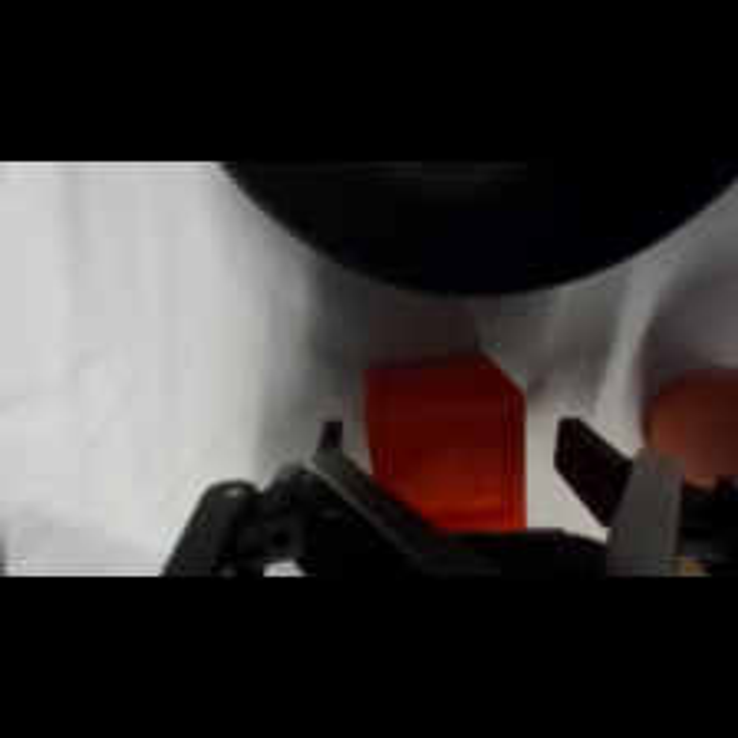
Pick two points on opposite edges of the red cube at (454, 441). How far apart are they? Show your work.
Physical size ≈ 5.4 cm
Edge pixels: (370, 441), (522, 441)
Size in the image = 522 - 370 = 152 px
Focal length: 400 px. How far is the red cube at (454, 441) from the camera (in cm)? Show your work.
Depth = focal length * physical size / size in the image = 400 * 5.4 / 152 = 14.2 cm
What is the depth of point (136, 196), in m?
0.165
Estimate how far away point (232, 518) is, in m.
0.091
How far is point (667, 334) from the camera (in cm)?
18.3
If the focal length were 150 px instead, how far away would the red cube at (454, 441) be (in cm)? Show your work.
Depth = focal length * physical size / size in the image = 150 * 5.4 / 152 = 5.3 cm
